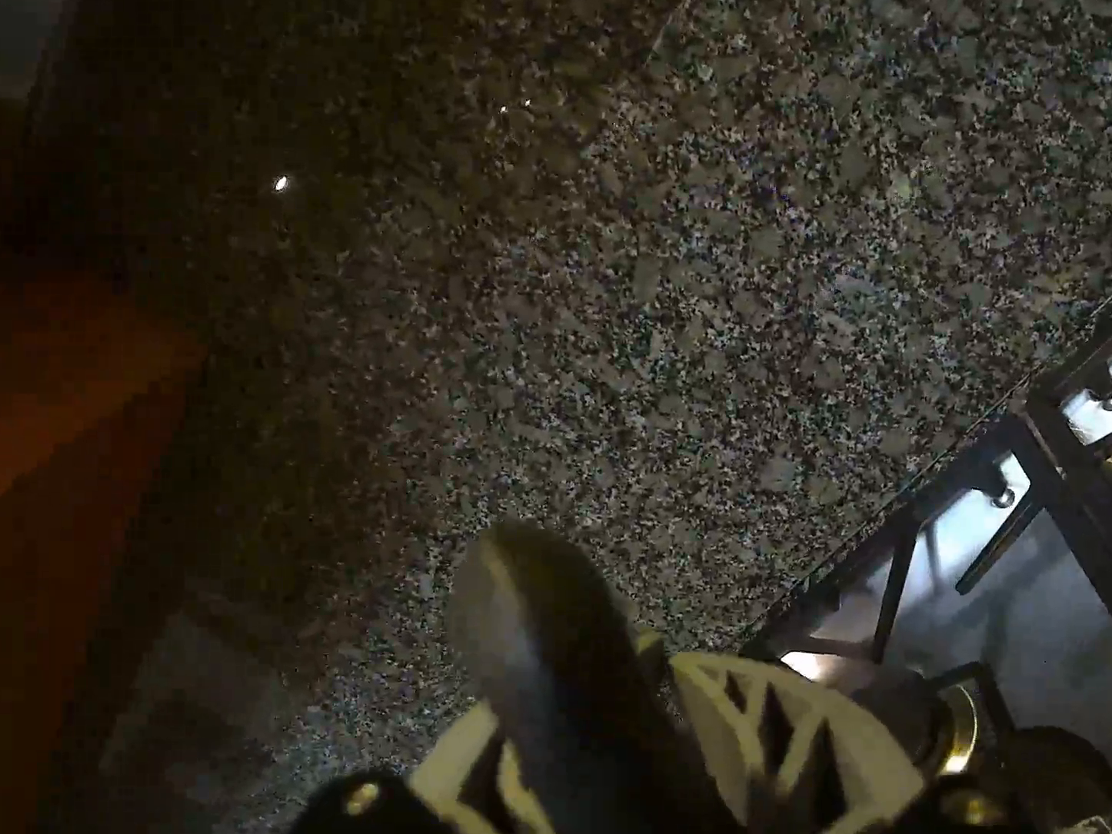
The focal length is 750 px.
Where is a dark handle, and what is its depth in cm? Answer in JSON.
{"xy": [632, 822], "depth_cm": 7.7}
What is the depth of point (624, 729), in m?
0.08
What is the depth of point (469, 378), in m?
0.51
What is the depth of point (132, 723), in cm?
71.7
